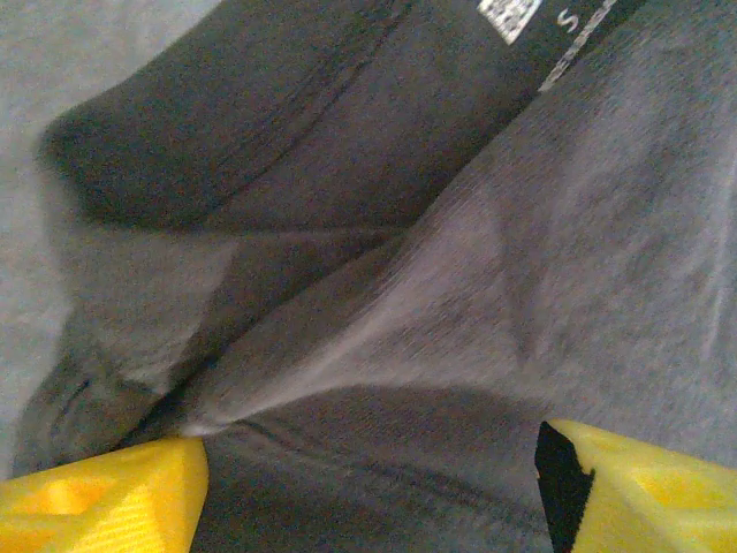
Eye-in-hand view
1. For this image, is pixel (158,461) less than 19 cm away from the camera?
yes
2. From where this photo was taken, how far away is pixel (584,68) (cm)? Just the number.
9.3
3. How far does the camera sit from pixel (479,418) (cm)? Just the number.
10.4
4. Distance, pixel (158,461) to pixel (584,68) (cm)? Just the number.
11.1
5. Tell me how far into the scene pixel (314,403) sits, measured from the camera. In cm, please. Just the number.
9.8
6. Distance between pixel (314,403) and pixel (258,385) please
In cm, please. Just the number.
1.4
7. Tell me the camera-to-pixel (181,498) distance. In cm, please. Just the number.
8.4
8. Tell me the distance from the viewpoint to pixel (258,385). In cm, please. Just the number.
9.1
